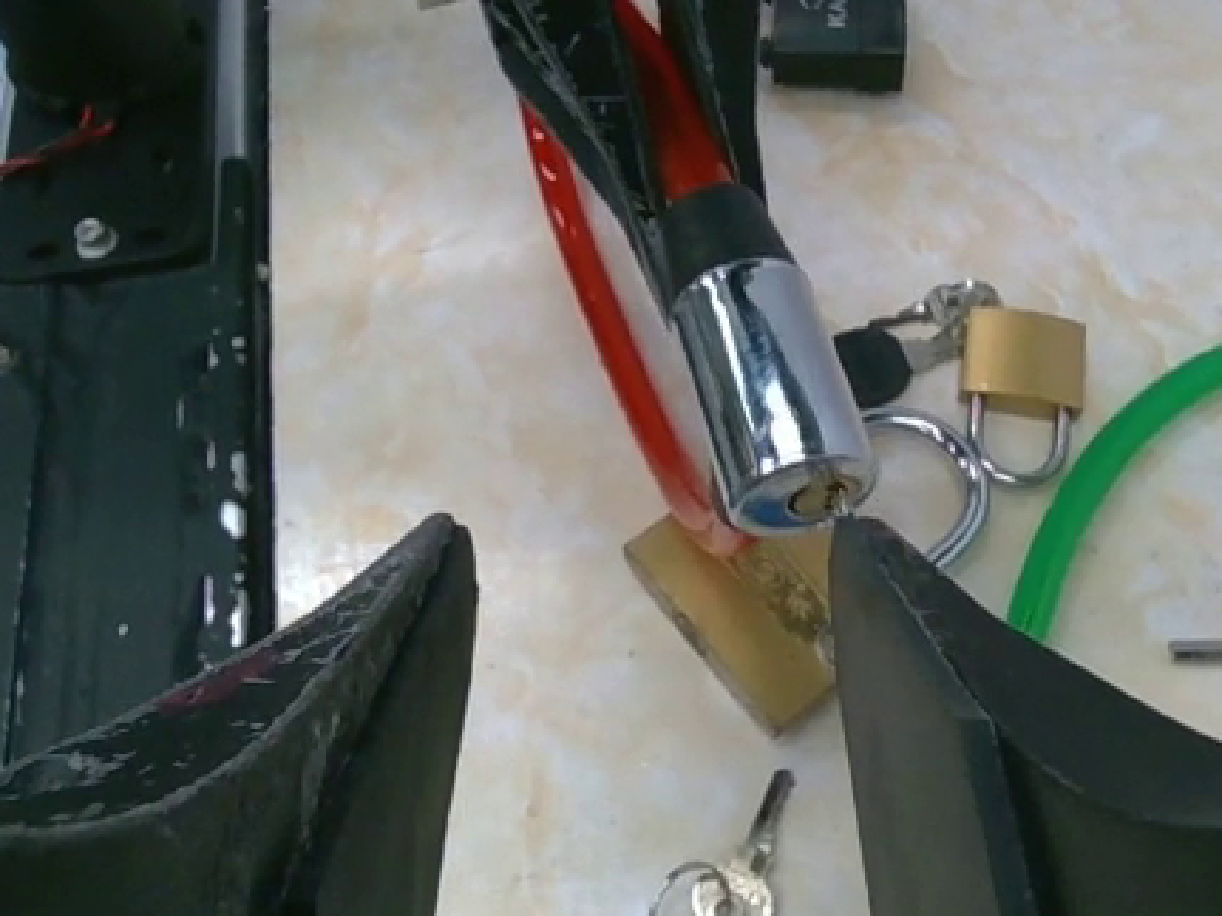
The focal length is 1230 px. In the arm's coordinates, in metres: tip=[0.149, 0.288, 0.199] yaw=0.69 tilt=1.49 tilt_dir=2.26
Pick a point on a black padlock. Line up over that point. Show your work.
Black padlock: pixel (834, 18)
Going straight down, the gripper lands at: (668, 895)
Gap right in the image ~ 0.055 m
Gap up in the image ~ 0.289 m
Image right, in the arm's axes = (cos(yaw), sin(yaw)) = (cos(0.69), sin(0.69)) = (0.771, 0.637)
Image up, in the arm's axes = (-sin(yaw), cos(yaw)) = (-0.637, 0.771)
Move = gap right * image right + gap up * image up = 0.055 * (0.771, 0.637) + 0.289 * (-0.637, 0.771) = (-0.142, 0.258) m
New position = tip + move = (0.149, 0.288) + (-0.142, 0.258) = (0.007, 0.546) m
Length of the move = sqrt((-0.142)**2 + 0.258**2) = 0.294 m
Lined up before the move (within 0.02 m)? 0.294 >= 0.02, so no
